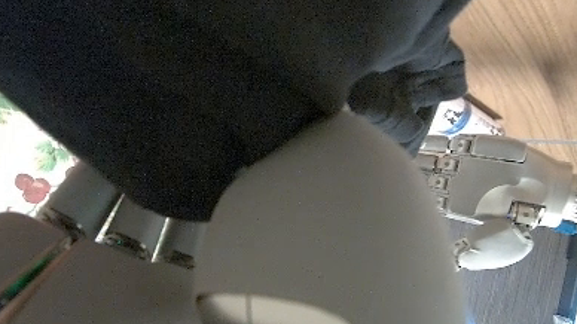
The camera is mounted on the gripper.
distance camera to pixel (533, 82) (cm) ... 46
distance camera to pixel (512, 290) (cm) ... 178
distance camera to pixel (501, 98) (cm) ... 52
